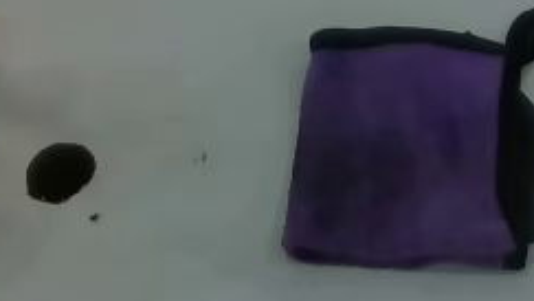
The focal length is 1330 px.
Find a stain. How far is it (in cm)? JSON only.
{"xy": [58, 174], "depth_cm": 61.0}
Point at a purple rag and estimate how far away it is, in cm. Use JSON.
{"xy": [420, 143], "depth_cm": 58.8}
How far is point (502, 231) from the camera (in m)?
0.563
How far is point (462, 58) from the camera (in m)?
0.611
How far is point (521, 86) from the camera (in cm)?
61.2
